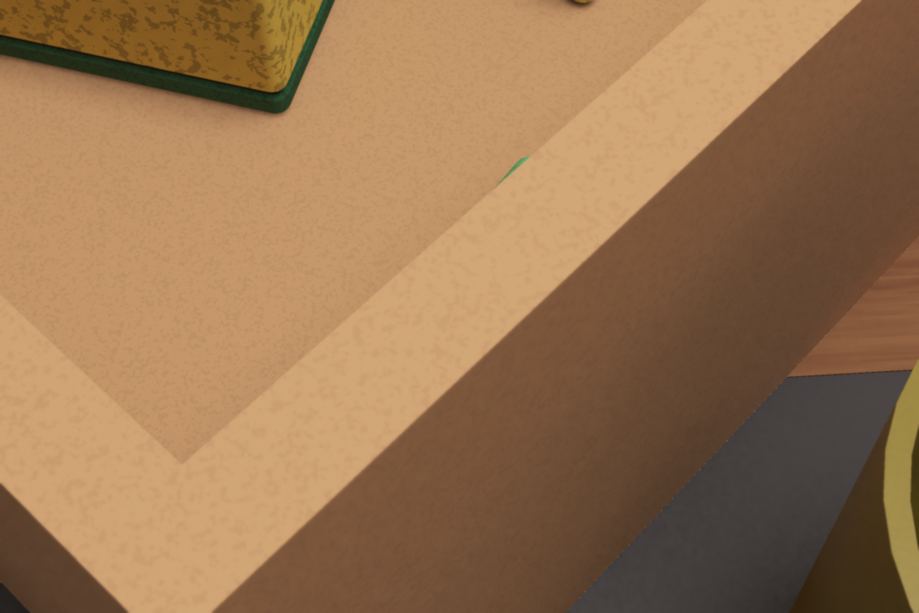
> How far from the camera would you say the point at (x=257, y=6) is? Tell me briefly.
Somewhere near 29.0 centimetres.
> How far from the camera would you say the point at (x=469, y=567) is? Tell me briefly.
Somewhere near 19.9 centimetres.
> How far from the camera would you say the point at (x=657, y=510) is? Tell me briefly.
Somewhere near 27.2 centimetres.
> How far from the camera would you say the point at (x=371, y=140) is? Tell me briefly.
Somewhere near 31.6 centimetres.
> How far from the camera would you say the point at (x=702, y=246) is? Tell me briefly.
Somewhere near 19.1 centimetres.
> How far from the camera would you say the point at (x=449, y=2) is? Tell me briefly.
Somewhere near 33.5 centimetres.
